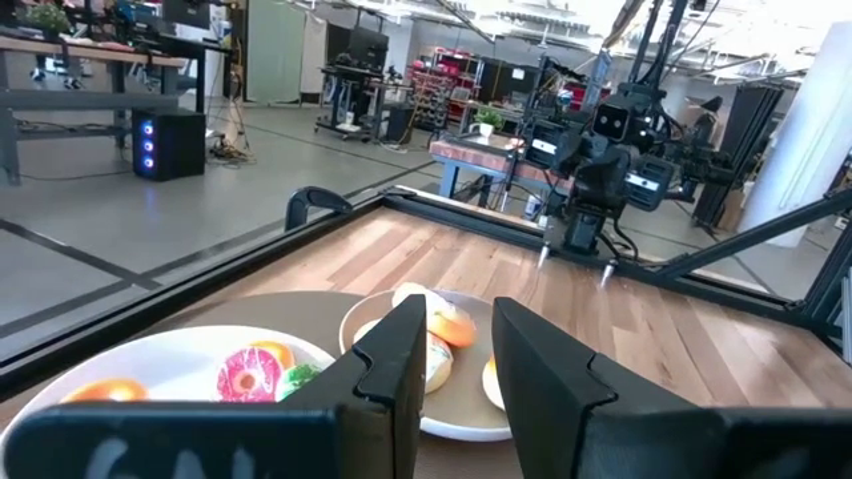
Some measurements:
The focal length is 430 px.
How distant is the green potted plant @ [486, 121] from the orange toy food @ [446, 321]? about 253.1 cm
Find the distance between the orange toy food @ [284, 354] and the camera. about 31.5 cm
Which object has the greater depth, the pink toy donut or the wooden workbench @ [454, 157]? the wooden workbench
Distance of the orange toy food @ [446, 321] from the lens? about 36.3 cm
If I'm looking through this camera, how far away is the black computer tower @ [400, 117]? about 582.3 cm
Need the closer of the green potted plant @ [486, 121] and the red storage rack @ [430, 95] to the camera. the green potted plant
